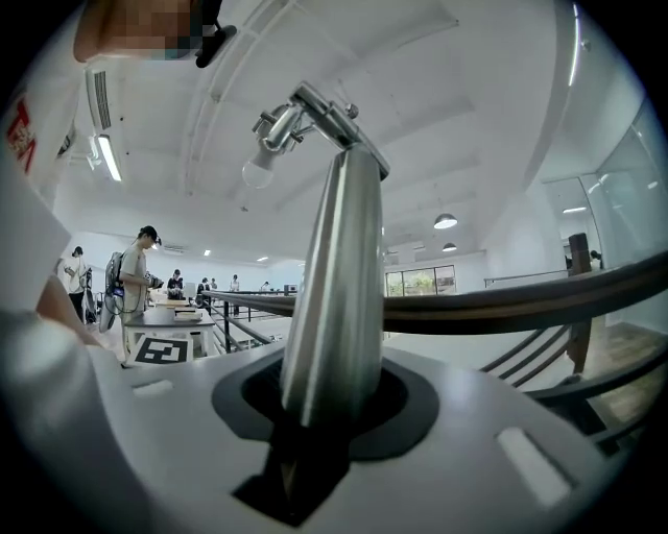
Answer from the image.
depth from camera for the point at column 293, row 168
Looks like 3302 millimeters.
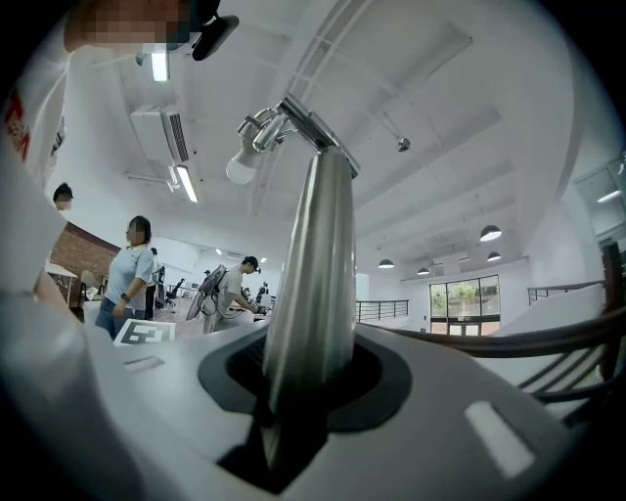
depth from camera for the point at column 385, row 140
Looks like 2177 millimeters.
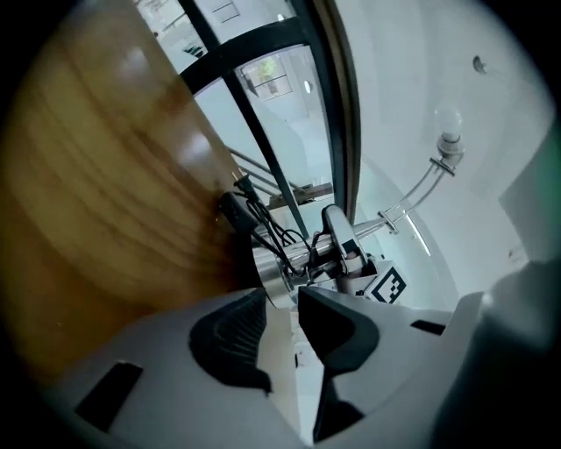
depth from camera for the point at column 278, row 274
Looks like 192 millimeters.
